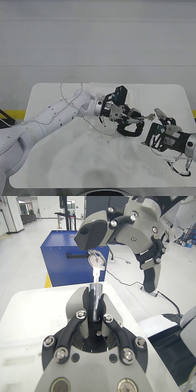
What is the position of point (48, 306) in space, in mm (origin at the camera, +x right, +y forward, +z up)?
(-252, 438, -66)

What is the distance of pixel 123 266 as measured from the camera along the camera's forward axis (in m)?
2.321

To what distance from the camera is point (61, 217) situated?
6076 mm

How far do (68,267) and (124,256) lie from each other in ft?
8.804

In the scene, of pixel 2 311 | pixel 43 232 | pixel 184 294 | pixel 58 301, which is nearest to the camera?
pixel 58 301

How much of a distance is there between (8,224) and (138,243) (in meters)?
6.770

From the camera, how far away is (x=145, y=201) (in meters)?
0.128

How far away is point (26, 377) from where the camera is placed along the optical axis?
0.209 m

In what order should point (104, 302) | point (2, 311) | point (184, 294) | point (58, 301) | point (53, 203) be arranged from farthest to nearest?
point (53, 203)
point (184, 294)
point (2, 311)
point (58, 301)
point (104, 302)

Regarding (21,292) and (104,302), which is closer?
(104,302)

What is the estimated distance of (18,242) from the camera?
9.962 ft

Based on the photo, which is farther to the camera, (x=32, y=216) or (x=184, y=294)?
(x=32, y=216)

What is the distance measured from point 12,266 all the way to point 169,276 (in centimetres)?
366.5

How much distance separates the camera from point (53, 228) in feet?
16.697

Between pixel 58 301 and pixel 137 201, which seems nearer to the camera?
pixel 137 201

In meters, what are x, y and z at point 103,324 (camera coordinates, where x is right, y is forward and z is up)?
(0.006, 0.088, -0.031)

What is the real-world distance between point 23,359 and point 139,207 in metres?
0.457

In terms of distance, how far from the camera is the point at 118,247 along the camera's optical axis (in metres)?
3.504

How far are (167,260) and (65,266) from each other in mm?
3514

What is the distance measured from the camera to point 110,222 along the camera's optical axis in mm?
114

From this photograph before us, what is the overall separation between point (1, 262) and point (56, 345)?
9.963 ft

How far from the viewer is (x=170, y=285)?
1856 millimetres

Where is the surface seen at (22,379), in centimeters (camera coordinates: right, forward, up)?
(-20.6, 20.4, -23.4)
